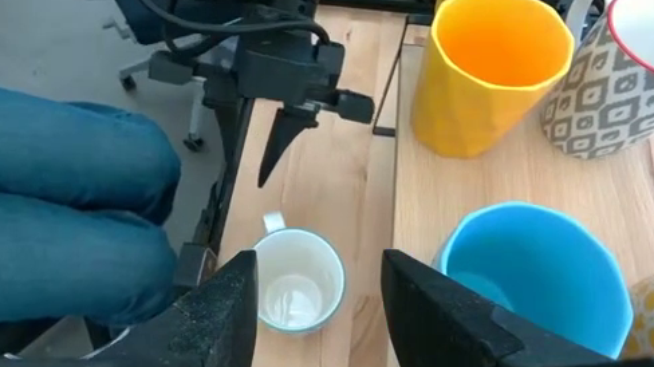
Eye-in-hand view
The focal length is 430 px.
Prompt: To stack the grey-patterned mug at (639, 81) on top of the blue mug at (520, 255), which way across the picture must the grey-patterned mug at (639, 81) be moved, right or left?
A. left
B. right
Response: A.

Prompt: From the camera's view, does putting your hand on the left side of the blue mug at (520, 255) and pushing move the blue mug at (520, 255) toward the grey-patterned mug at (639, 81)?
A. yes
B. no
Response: A.

